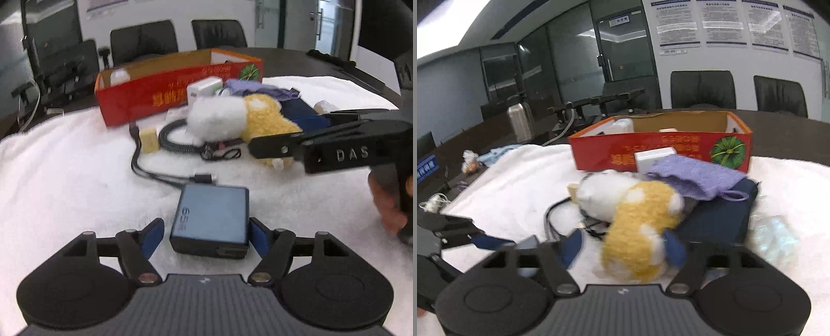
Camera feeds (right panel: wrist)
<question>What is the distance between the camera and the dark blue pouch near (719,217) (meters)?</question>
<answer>Somewhere near 0.147m.</answer>
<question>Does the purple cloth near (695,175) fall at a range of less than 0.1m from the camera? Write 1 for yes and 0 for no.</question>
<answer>0</answer>
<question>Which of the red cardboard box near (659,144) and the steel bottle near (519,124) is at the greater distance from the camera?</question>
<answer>The steel bottle lies farther out.</answer>
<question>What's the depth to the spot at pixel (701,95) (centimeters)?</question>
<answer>The camera is 115.6cm from the spot at pixel (701,95).</answer>
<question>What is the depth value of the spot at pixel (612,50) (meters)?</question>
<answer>About 2.532m from the camera.</answer>
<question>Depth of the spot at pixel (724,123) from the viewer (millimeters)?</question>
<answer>418mm from the camera.</answer>
